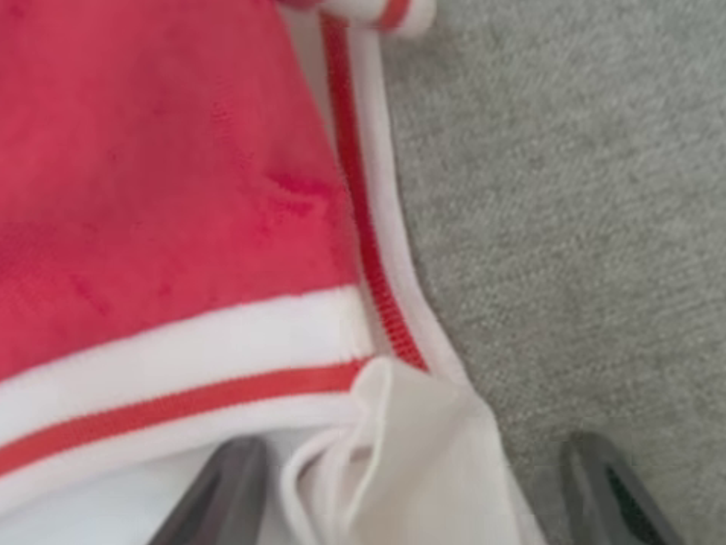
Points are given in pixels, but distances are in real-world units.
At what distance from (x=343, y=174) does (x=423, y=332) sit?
25mm

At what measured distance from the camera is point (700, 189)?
0.318ft

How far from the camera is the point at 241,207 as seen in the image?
3.88 inches

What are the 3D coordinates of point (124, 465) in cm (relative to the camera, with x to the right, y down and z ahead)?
(-3.2, 2.5, 9.9)

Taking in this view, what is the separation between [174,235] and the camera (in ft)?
0.328

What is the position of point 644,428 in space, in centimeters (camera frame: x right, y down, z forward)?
(3.6, 1.9, 9.0)

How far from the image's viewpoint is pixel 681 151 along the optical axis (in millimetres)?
99

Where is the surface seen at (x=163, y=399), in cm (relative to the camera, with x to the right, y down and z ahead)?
(-2.6, 1.7, 9.9)

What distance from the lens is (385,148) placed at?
0.361 ft

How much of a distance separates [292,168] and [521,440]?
4.5cm

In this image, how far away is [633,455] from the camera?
9.0 cm

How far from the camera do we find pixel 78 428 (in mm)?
101

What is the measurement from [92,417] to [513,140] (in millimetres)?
68

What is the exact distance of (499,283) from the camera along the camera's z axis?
0.331 ft

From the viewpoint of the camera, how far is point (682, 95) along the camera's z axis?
101 mm

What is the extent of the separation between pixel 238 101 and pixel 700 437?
2.81 inches

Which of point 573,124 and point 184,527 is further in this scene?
point 573,124

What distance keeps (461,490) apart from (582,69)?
59 millimetres

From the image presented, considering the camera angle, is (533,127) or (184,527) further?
(533,127)
